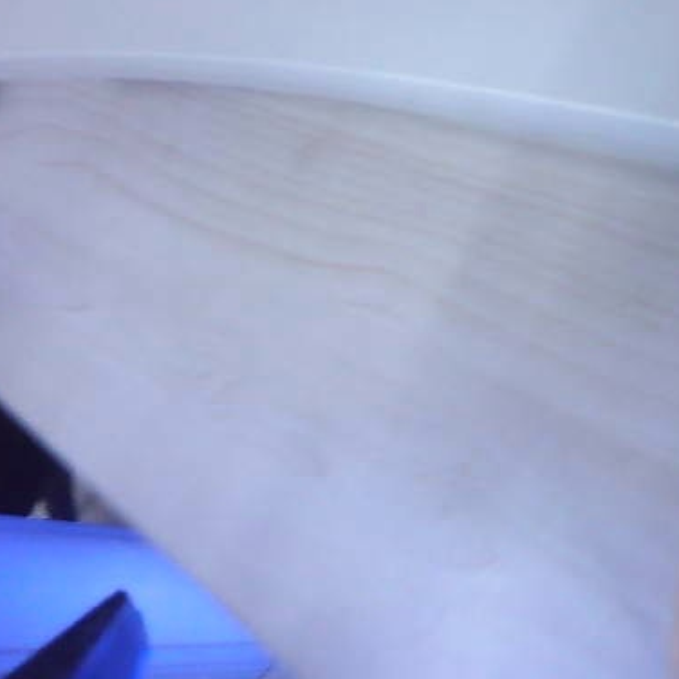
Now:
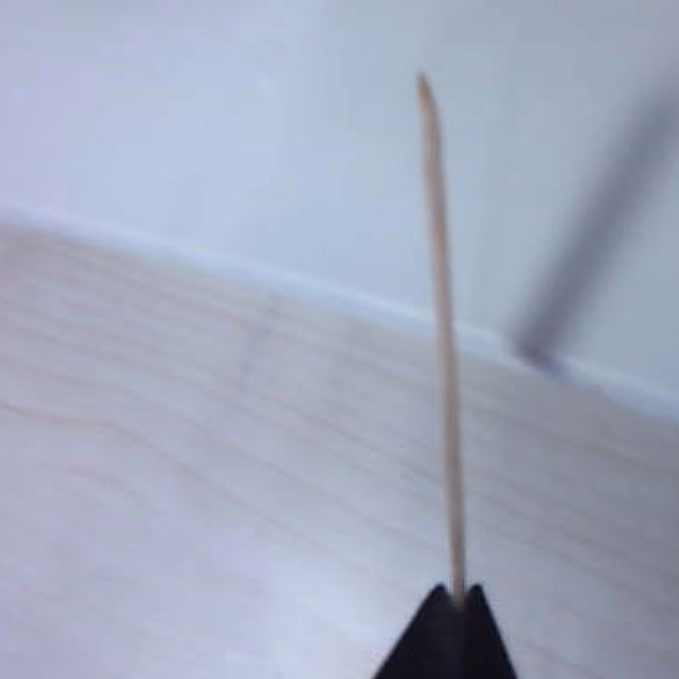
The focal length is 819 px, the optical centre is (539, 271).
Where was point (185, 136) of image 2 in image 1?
[503, 22]
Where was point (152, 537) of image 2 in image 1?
[418, 351]
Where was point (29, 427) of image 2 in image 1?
[319, 274]
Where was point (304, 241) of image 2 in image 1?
[596, 87]
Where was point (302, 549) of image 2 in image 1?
[539, 358]
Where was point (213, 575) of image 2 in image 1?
[467, 377]
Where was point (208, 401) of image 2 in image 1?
[465, 253]
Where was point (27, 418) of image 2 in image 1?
[317, 267]
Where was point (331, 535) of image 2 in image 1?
[562, 348]
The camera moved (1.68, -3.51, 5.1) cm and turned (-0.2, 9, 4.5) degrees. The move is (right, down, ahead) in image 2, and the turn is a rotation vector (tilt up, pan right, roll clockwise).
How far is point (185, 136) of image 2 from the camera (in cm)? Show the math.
Match in image 1: (503, 22)
Lens distortion: small
Corrected for the turn = (503, 22) rotated by (0.2, -9, -4.5) degrees = (352, 22)
Shift in x = 352 - 185 = 167 px
Pixels from centre = 352 - 539 = -187 px
Depth = (focal length · move right - pixels from centre · move ahead) / shift = (819 · 1.68 - (-187) · 5.1) / 167 = (1375.92 - (-953.7)) / 167 = 2329.62 / 167 = 13.9 cm
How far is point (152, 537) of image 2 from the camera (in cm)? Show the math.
Match in image 1: (418, 351)
Lens distortion: small
Corrected for the turn = (418, 351) rotated by (0.2, -9, -4.5) degrees = (289, 366)
Shift in y = 366 - 537 = -171 px
Pixels from centre = 366 - 271 = 95 px
Depth = (focal length · move down - pixels from centre · move ahead) / shift = (819 · (-3.51) - 95 · 5.1) / (-171) = (-2874.69 - 484.5) / (-171) = -3359.19 / (-171) = 19.6 cm
